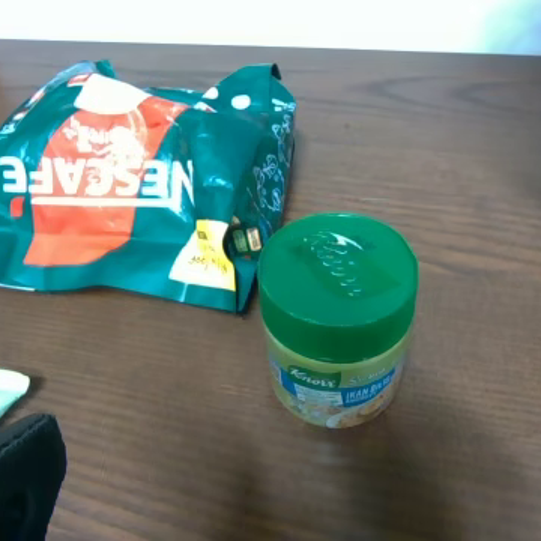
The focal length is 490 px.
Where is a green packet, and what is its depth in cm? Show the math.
Location: (117, 193)
Endpoints: (103, 284), (124, 84)
Size in pixels = sqrt((124 - 103)^2 + (284 - 84)^2) = 201 px
Real size: about 12.3 cm
Depth = focal length * real size / size in pixels = 490 * 12.3 / 201 = 30.0 cm
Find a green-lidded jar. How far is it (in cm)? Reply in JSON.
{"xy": [338, 260], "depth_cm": 20.0}
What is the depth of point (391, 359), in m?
0.204
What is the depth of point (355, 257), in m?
0.200
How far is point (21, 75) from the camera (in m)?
0.545
